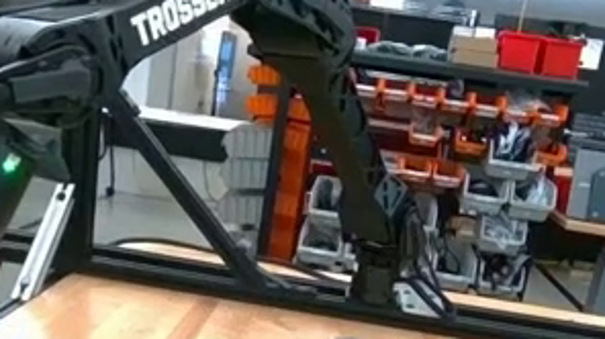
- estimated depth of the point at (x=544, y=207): 2.241 meters
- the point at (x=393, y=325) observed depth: 0.751 meters
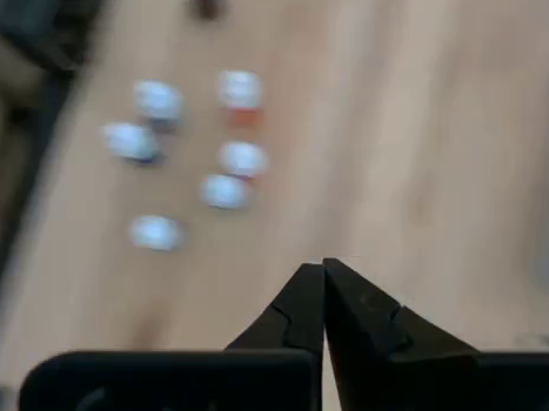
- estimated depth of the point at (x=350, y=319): 0.075 meters
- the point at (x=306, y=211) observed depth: 0.240 meters
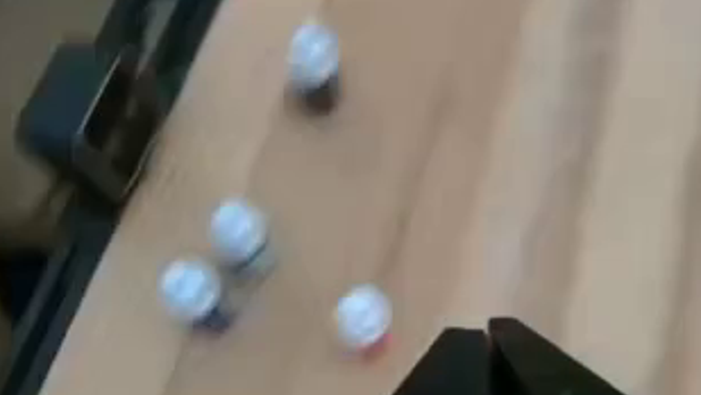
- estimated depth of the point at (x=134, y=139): 0.299 meters
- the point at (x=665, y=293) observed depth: 0.277 meters
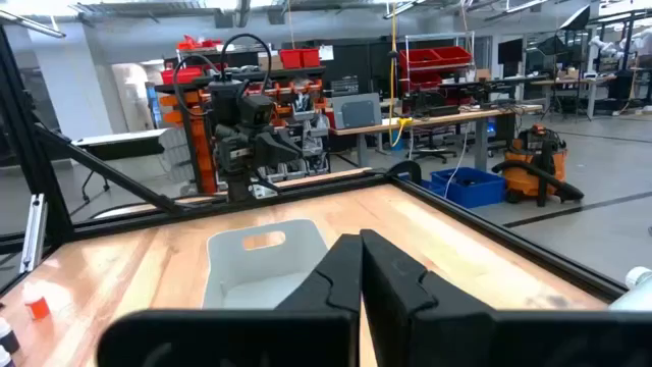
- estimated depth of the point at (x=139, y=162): 3.871 meters
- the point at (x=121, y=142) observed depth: 3.847 meters
